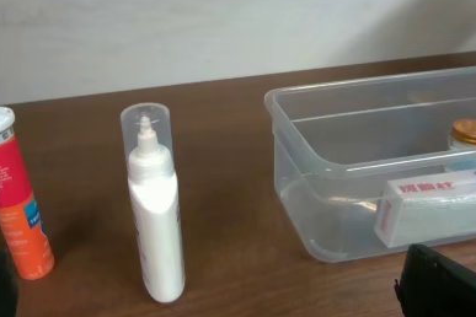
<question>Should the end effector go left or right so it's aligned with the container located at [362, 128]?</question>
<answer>right</answer>
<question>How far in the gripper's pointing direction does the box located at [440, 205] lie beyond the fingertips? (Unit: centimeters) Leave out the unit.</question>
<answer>16.9</answer>
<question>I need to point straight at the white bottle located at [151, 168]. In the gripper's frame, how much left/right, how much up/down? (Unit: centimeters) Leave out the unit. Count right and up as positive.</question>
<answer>[-3.5, -5.5]</answer>
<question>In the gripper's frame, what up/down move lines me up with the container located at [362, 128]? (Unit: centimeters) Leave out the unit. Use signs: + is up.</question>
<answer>-10.3</answer>
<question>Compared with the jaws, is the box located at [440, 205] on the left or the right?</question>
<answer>right</answer>
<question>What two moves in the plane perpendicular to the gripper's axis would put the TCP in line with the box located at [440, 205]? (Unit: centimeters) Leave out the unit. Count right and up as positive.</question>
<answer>[17.1, -11.0]</answer>
